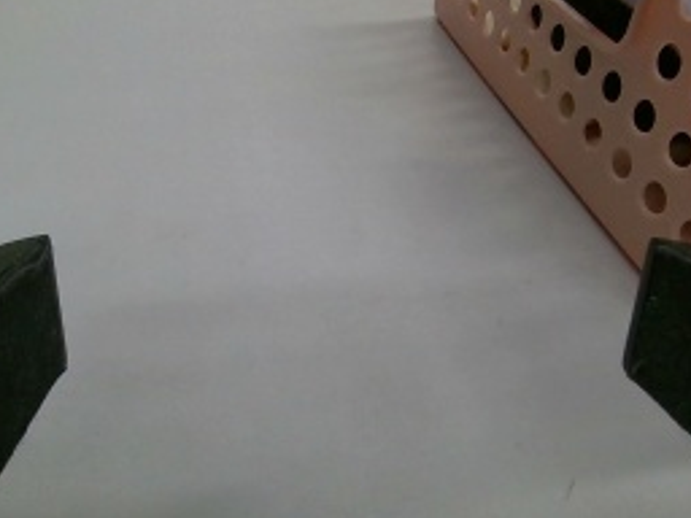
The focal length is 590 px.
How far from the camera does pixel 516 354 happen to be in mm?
159

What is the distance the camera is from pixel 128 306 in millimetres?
155

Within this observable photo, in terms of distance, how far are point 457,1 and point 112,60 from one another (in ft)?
0.525

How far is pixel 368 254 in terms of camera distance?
0.591ft

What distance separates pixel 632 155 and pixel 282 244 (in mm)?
109

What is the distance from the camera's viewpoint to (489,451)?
13.9cm

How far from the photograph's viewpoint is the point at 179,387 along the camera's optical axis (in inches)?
5.53

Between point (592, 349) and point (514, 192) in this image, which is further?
point (514, 192)

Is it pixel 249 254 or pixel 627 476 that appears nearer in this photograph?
pixel 627 476

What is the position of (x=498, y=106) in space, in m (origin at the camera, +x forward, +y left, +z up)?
(0.249, -0.062, 0.063)

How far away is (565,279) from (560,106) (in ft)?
0.228

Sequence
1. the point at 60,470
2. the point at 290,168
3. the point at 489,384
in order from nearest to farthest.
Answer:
the point at 60,470 → the point at 489,384 → the point at 290,168

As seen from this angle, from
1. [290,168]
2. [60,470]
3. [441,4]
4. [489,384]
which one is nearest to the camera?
[60,470]

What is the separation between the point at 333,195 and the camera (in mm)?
198

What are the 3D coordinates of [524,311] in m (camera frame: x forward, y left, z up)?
(0.171, -0.050, -0.015)

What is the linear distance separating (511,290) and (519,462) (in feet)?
0.178

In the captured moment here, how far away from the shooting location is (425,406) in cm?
14.5

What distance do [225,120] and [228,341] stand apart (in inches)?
4.15

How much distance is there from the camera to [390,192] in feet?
0.664

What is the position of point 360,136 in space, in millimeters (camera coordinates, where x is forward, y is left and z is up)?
(224, -5, 47)

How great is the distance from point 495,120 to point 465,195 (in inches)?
2.09

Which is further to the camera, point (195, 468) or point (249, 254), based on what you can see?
point (249, 254)

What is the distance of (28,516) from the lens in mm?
114
